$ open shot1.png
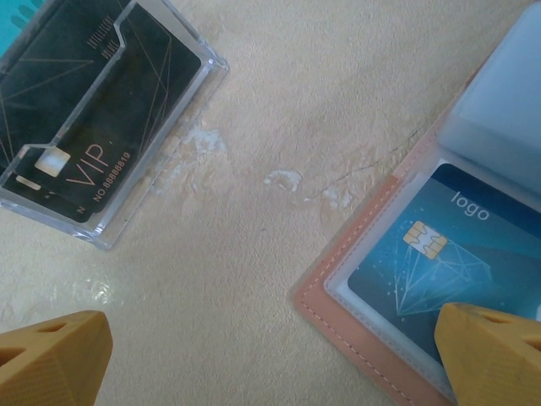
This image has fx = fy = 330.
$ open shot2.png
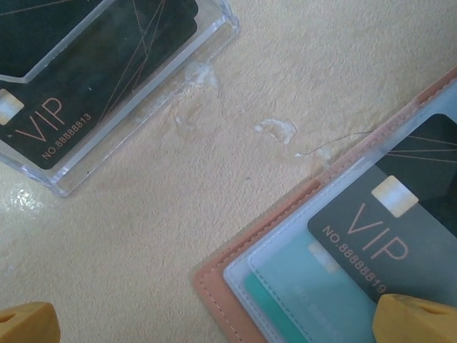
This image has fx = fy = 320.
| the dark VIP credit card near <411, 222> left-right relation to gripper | right |
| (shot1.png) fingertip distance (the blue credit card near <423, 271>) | 5 centimetres |
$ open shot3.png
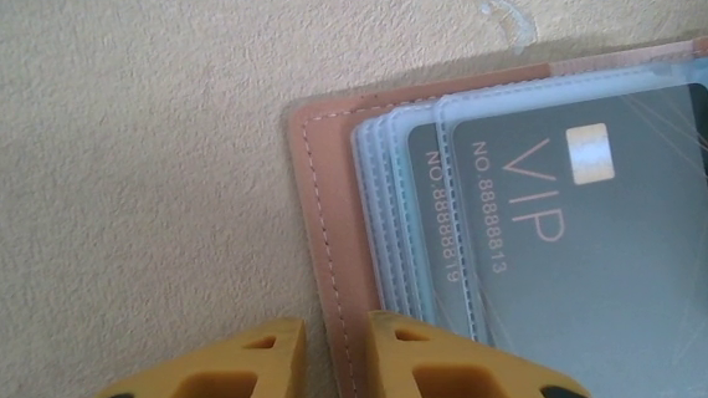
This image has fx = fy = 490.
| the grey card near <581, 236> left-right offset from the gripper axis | right: 5 centimetres |
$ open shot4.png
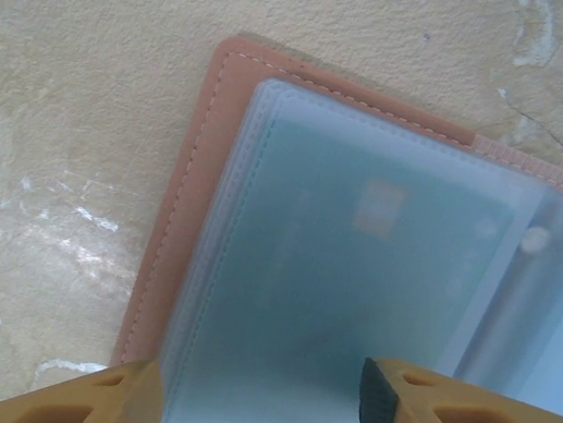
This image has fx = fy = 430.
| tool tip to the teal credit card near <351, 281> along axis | 1 centimetre |
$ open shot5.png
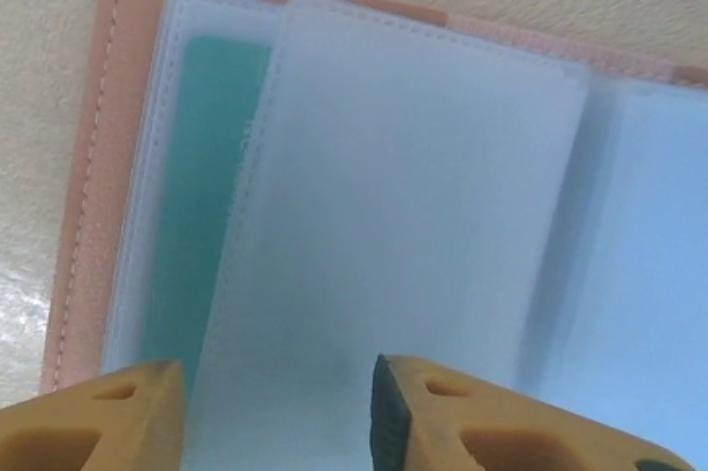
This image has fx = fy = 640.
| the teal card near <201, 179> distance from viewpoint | 11 centimetres |
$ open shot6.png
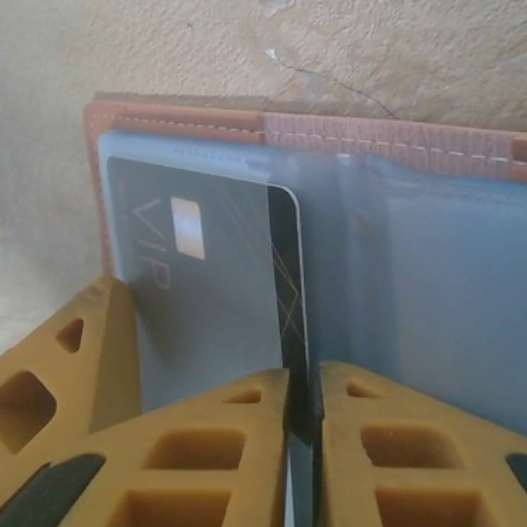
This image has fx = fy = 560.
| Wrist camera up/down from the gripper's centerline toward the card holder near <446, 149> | up |
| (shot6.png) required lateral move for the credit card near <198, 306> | left |
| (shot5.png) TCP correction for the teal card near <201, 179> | left: 1 centimetre and up: 2 centimetres |
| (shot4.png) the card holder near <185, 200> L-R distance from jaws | left: 2 centimetres |
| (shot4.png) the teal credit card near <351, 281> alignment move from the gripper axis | right: 2 centimetres and up: 2 centimetres |
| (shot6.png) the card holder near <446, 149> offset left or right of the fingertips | right: 2 centimetres |
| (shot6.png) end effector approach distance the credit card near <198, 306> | 2 centimetres |
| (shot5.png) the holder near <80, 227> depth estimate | 11 centimetres |
